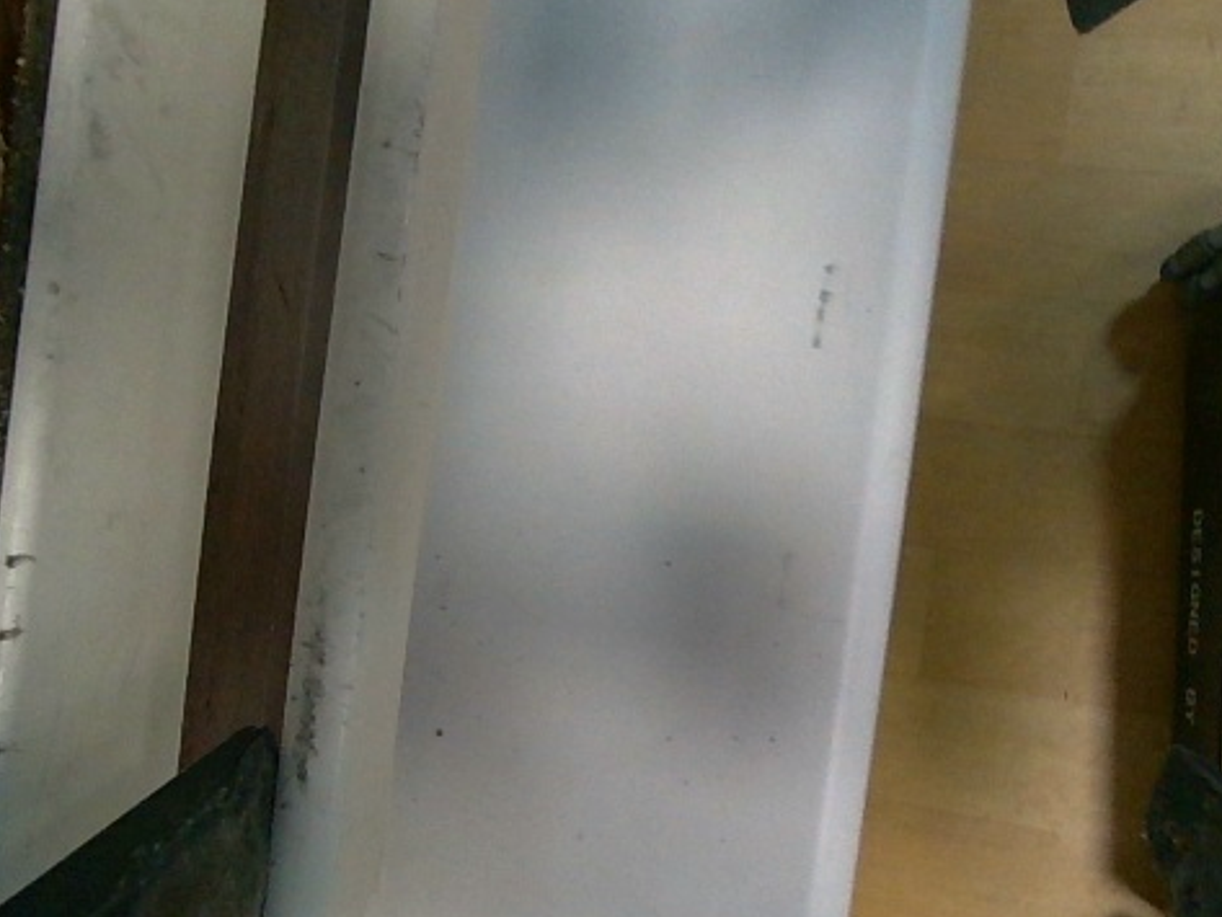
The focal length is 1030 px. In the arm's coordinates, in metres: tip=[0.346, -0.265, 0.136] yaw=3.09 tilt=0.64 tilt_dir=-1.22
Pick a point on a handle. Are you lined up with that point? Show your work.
Handle: pixel (112, 466)
Going straight down, the gripper lands at: (828, 697)
Gap right in the picture ≈ -0.057 m
Gap up in the picture ≈ 0.029 m
Picture right, in the arm's axes = (cos(yaw), sin(yaw)) = (cos(3.09), sin(3.09)) = (-0.999, 0.052)
Picture up, in the arm's axes = (-sin(yaw), cos(yaw)) = (-0.052, -0.999)
Move = gap right * picture right + gap up * picture up = -0.057 * (-0.999, 0.052) + 0.029 * (-0.052, -0.999) = (0.055, -0.032) m
Target = tip + move = (0.346, -0.265) + (0.055, -0.032) = (0.401, -0.297) m
Distance to move = sqrt(0.055^2 + (-0.032)^2) = 0.064 m
Lined up (within 0.02 m)? 0.064 >= 0.02, so no
